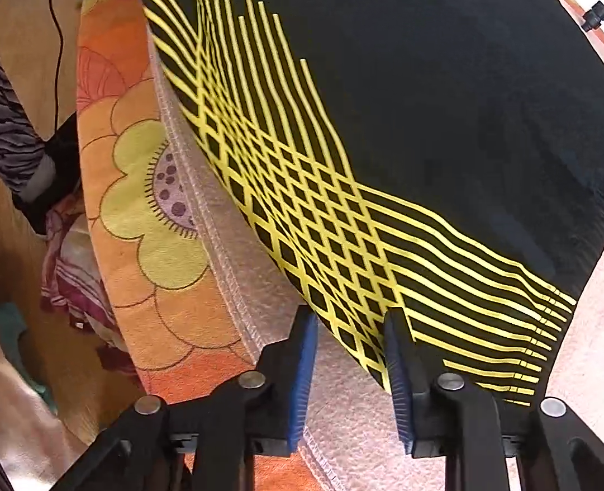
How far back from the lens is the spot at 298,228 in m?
0.139 m

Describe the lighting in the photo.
Bright and fairly even.

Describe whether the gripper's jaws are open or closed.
The gripper's jaws are open, with a gap between them.

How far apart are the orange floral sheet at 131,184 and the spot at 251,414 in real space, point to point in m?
0.114 m

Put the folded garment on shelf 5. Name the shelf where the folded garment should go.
Shelf 5

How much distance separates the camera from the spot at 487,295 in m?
0.137 m

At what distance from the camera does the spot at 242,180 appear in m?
0.140 m

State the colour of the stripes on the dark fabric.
The stripes on the dark fabric are yellow.

